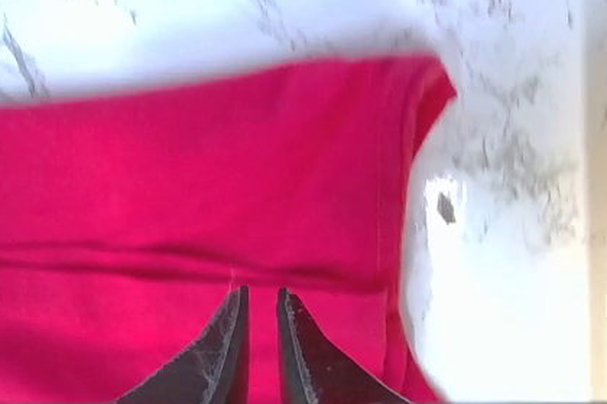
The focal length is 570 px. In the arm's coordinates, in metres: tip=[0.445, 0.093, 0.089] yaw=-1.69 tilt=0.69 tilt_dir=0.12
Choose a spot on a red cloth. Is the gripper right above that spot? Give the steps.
Red cloth: at (13, 254)
Where the gripper would land: (297, 248)
Error right in the image ≈ -0.122 m
Error up in the image ≈ -0.009 m
Image right, in the arm's axes = (cos(yaw), sin(yaw)) = (cos(-1.69), sin(-1.69)) = (-0.119, -0.993)
Image up, in the arm's axes = (-sin(yaw), cos(yaw)) = (0.993, -0.119)
Move = error right * image right + error up * image up = -0.122 * (-0.119, -0.993) + (-0.009) * (0.993, -0.119) = (0.006, 0.122) m
New position = tip + move = (0.445, 0.093) + (0.006, 0.122) = (0.451, 0.215) m
Length of the move = sqrt(0.006^2 + 0.122^2) = 0.122 m
Lined up (within 0.02 m)? 0.122 >= 0.02, so no
